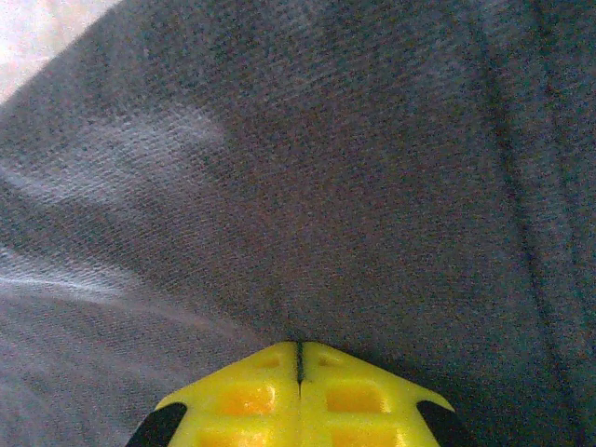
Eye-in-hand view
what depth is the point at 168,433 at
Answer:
Roughly 5.5 centimeters.
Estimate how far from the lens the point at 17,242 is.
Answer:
Roughly 7.2 centimeters.
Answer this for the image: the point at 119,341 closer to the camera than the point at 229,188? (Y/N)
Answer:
N.
